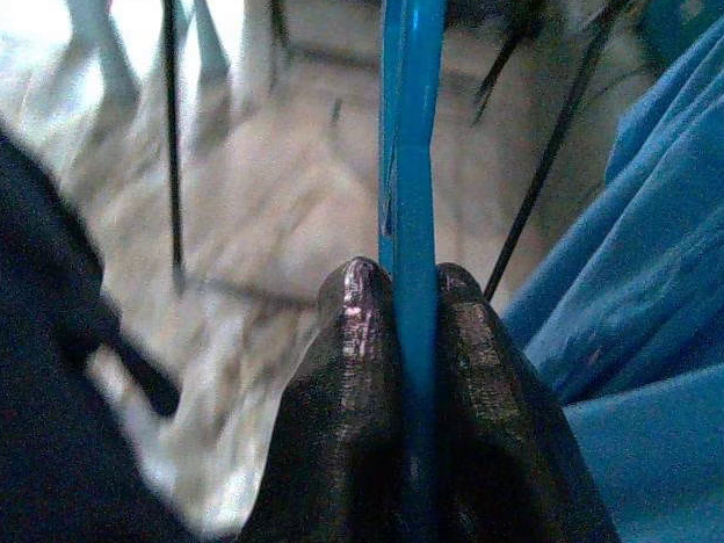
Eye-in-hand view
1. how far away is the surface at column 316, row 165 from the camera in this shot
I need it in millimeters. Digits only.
1041
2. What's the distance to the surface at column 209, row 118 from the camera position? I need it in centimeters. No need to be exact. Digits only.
108
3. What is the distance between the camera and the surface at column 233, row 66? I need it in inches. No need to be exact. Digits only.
47
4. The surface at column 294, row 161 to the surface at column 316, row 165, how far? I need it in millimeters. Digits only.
49
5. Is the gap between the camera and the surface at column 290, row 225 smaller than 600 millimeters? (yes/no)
no
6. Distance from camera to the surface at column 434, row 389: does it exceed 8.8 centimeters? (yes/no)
no
